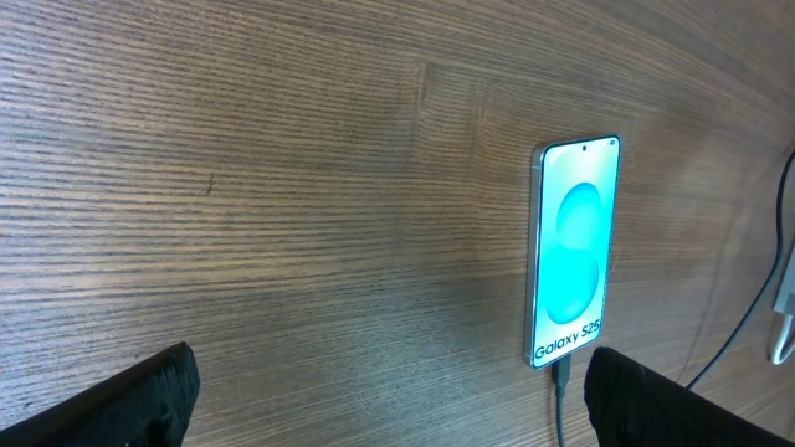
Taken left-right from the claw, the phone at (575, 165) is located 10 centimetres right.
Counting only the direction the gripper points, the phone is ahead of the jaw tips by 15 centimetres.
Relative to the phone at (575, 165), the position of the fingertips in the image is lower.
